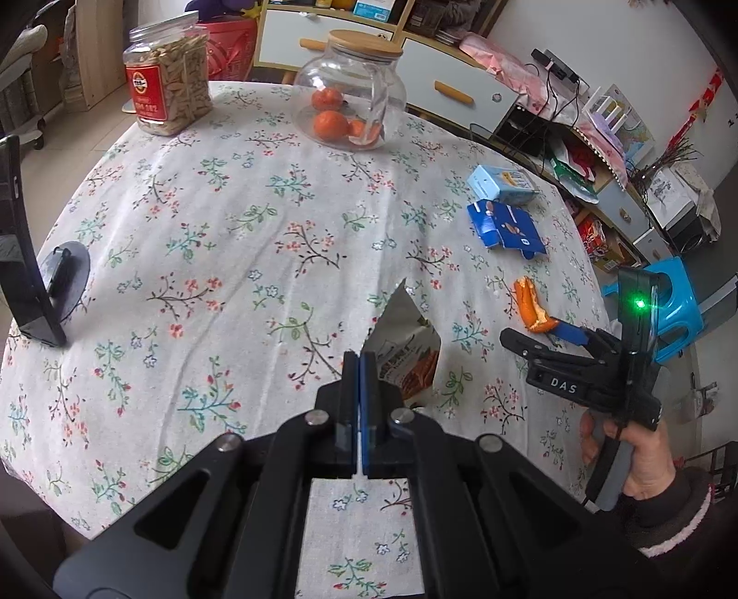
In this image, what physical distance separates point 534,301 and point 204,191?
0.346 meters

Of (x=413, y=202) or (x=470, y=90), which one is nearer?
(x=413, y=202)

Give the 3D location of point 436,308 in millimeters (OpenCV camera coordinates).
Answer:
(66, 16, 235)

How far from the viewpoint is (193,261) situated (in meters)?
0.189

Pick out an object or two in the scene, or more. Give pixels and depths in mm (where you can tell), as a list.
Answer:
- torn snack wrapper (406, 350): 153 mm
- peel (531, 304): 258 mm
- stand (28, 258)
- floral tablecloth (231, 231): 211 mm

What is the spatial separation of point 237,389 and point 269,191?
0.171 metres

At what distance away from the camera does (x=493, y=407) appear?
0.680ft

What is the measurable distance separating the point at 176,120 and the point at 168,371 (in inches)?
11.17

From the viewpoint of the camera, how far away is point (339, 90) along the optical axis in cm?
23.2

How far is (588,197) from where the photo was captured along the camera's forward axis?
0.784m

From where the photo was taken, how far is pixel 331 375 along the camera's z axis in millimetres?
180

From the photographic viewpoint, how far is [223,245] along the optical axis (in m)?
0.203

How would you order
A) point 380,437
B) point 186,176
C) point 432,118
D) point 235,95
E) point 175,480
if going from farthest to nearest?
point 432,118, point 235,95, point 186,176, point 380,437, point 175,480

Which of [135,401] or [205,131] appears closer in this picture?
[135,401]

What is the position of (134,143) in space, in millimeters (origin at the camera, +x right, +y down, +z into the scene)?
(-274, -179, 231)

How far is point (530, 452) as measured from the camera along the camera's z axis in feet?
0.635

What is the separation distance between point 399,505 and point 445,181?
1.128 feet

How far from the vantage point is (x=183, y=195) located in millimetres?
213
